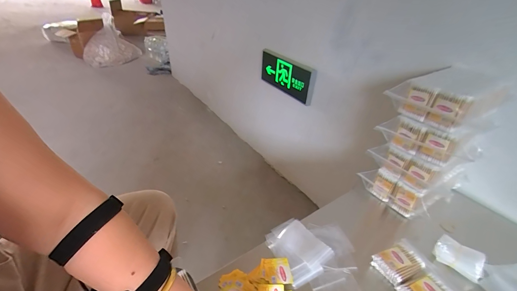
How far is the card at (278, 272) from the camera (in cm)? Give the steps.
Edge pixels: (259, 270), (290, 270)
Actual size: about 5.9 cm
Size in pixels = 290 - 259 = 31 px
Focal length: about 250 px
Distance = focal length * actual size / size in pixels = 250 * 5.9 / 31 = 47.6 cm
